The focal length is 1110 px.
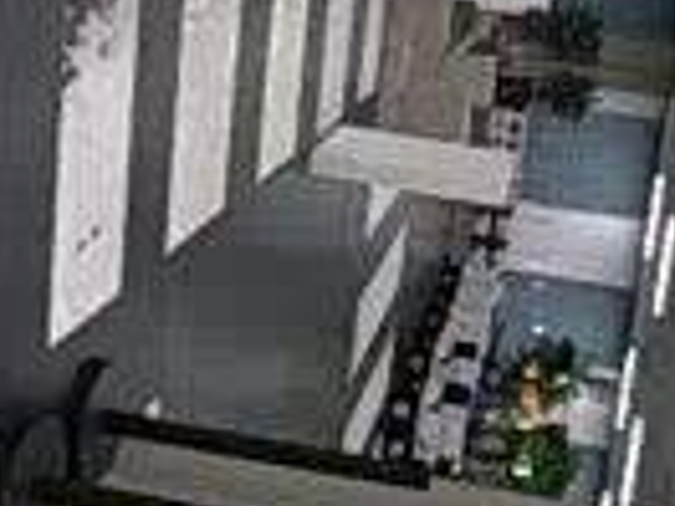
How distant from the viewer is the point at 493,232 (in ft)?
47.98

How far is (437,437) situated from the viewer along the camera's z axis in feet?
32.12

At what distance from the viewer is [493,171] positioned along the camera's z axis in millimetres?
5255

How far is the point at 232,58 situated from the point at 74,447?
1.38 meters

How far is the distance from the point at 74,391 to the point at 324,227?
295.3cm

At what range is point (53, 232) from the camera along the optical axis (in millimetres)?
2545

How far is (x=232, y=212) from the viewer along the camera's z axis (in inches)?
155.35

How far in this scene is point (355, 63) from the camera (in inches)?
222.78

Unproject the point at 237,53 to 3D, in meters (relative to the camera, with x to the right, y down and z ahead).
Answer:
(-0.330, -0.667, 3.648)

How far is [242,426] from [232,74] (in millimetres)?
1667

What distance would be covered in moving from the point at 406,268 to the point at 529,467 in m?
2.50

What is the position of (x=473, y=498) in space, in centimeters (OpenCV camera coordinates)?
(37.4, 66.4, 313.4)

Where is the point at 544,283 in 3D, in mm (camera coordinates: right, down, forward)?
(2714, 371, 14596)

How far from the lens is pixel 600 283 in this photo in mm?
14413

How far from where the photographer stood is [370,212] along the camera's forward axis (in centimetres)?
698.0

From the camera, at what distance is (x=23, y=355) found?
8.253 ft
